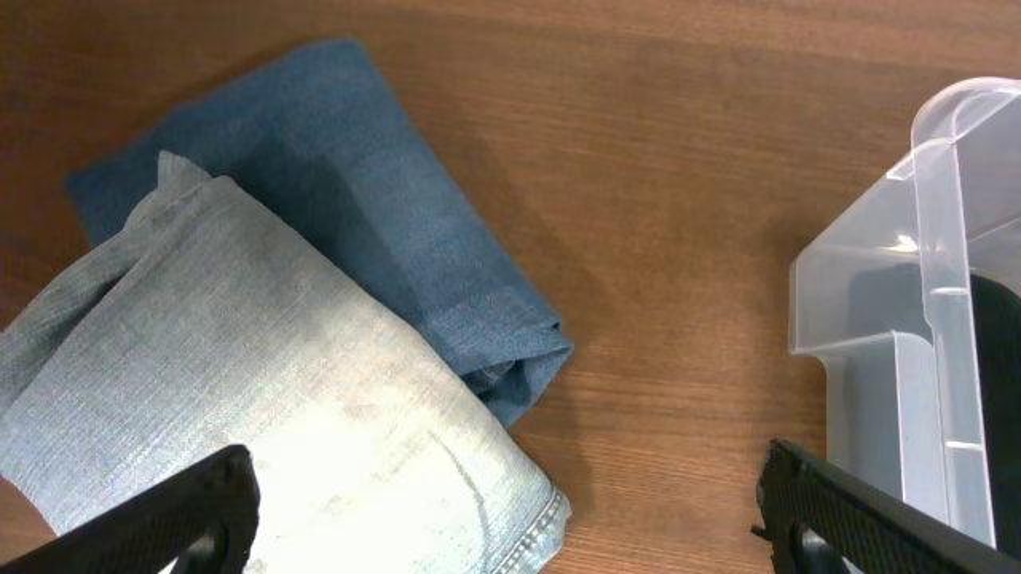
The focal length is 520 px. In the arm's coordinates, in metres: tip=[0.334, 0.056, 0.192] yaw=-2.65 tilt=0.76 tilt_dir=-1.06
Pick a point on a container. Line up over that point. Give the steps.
Container: at (927, 231)
Spot straight below the gripper: (518, 459)
Error right in the image ~ 0.143 m
Error up in the image ~ 0.077 m
Image right, in the arm's axes = (cos(yaw), sin(yaw)) = (cos(-2.65), sin(-2.65)) = (-0.882, -0.472)
Image up, in the arm's axes = (-sin(yaw), cos(yaw)) = (0.472, -0.882)
Move = error right * image right + error up * image up = 0.143 * (-0.882, -0.472) + 0.077 * (0.472, -0.882) = (-0.090, -0.135) m
Target = tip + move = (0.334, 0.056) + (-0.090, -0.135) = (0.244, -0.079) m
Distance to move = sqrt((-0.090)**2 + (-0.135)**2) = 0.162 m
Already lined up (within 0.02 m)? 0.162 >= 0.02, so no
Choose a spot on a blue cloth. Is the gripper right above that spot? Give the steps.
Blue cloth: at (303, 129)
Spot straight below the gripper: (518, 459)
Error right in the image ~ -0.119 m
Error up in the image ~ 0.174 m
Image right, in the arm's axes = (cos(yaw), sin(yaw)) = (cos(-2.65), sin(-2.65)) = (-0.882, -0.472)
Image up, in the arm's axes = (-sin(yaw), cos(yaw)) = (0.472, -0.882)
Move = error right * image right + error up * image up = -0.119 * (-0.882, -0.472) + 0.174 * (0.472, -0.882) = (0.187, -0.097) m
Target = tip + move = (0.334, 0.056) + (0.187, -0.097) = (0.521, -0.041) m
Distance to move = sqrt(0.187**2 + (-0.097)**2) = 0.211 m
Lined up (within 0.02 m)? 0.211 >= 0.02, so no
